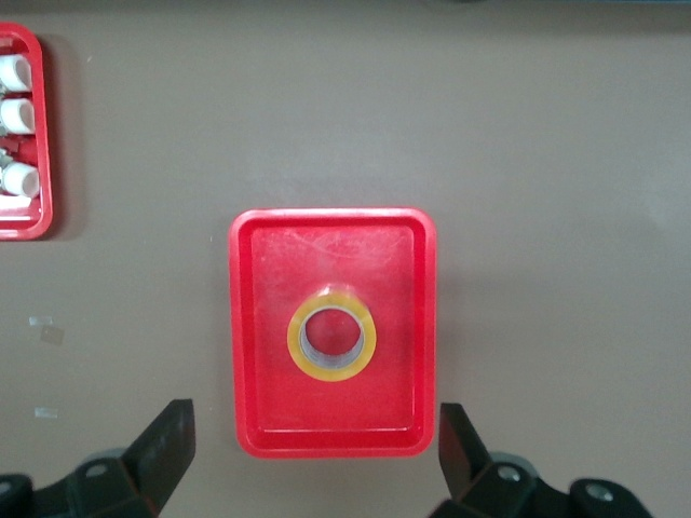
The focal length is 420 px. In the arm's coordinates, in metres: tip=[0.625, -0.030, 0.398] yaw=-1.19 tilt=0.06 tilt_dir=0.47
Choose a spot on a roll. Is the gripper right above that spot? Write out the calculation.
Roll: pixel (332, 343)
Spot straight below the gripper: (338, 291)
Gap right in the picture ≈ -0.012 m
Gap up in the picture ≈ -0.077 m
Picture right, in the arm's axes = (cos(yaw), sin(yaw)) = (cos(-1.19), sin(-1.19)) = (0.372, -0.928)
Picture up, in the arm's axes = (-sin(yaw), cos(yaw)) = (0.928, 0.372)
Move = gap right × picture right + gap up × picture up = -0.012 × (0.372, -0.928) + (-0.077) × (0.928, 0.372) = (-0.076, -0.018) m
New position = tip + move = (0.625, -0.030) + (-0.076, -0.018) = (0.549, -0.048) m
Length of the move = √((-0.076)² + (-0.018)²) = 0.078 m
Lined up (within 0.02 m)? 0.078 ≥ 0.02, so no
